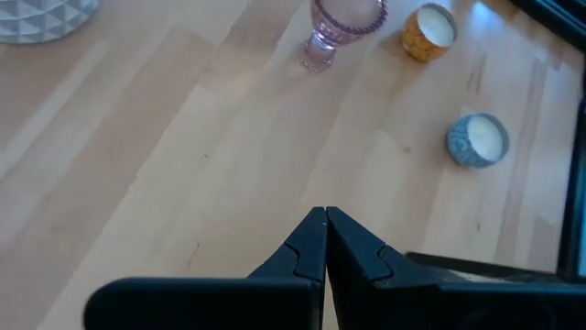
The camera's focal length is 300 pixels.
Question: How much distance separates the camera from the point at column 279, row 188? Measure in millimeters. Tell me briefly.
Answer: Somewhere near 285 mm.

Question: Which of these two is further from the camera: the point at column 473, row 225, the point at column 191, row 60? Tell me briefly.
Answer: The point at column 473, row 225, I'd say.

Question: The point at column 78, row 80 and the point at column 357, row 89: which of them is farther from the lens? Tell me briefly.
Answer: the point at column 357, row 89

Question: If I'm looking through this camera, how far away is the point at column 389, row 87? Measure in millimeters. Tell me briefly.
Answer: Maybe 347 mm.

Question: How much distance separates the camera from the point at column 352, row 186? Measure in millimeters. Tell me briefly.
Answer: About 306 mm.

